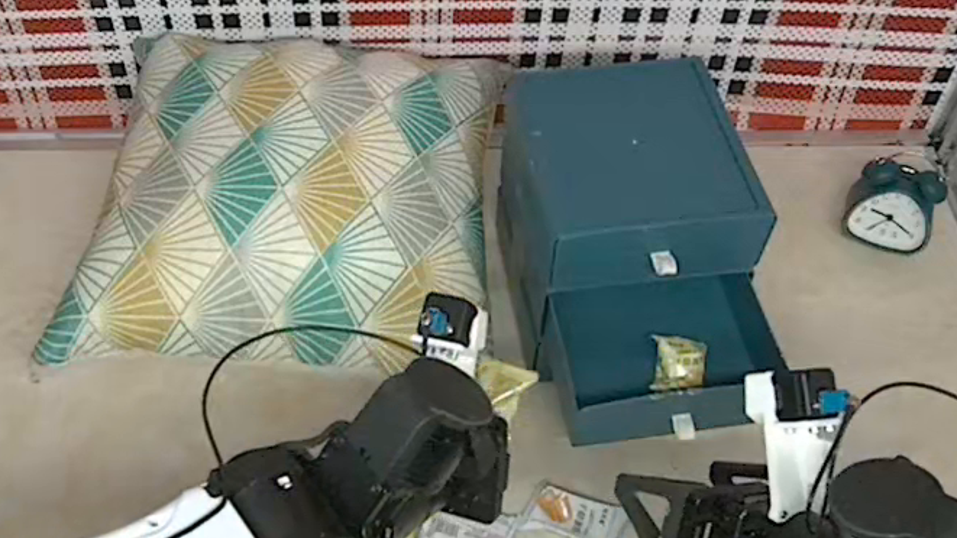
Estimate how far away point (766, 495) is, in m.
0.65
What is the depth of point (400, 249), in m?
0.96
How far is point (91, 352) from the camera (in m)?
0.95
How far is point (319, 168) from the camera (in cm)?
98.2
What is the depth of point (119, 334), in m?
0.94
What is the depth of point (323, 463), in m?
0.62
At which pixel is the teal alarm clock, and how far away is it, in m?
(891, 204), 1.099 m
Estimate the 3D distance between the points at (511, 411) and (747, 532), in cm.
21.8
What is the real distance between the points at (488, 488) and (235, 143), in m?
0.45
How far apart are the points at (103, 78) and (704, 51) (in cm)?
70.0
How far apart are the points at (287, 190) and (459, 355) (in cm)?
31.8
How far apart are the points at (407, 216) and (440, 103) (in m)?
0.16
